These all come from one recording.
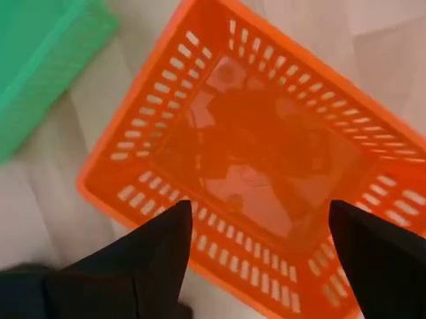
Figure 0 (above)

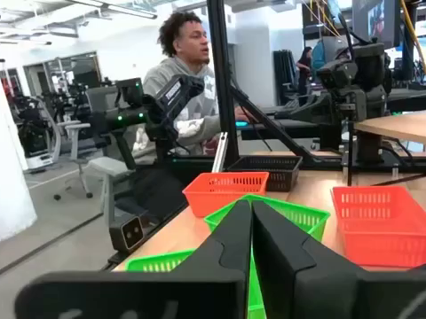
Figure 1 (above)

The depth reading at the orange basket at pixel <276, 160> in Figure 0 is 7.2 in.
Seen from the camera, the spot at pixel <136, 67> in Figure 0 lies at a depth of 7.3 in.
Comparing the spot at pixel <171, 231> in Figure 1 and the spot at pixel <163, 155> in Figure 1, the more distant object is the spot at pixel <163, 155> in Figure 1.
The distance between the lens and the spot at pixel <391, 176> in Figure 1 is 25.1 in.
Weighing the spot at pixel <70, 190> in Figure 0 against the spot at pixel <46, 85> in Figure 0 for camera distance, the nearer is the spot at pixel <46, 85> in Figure 0.
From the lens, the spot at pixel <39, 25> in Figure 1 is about 167.0 in away.
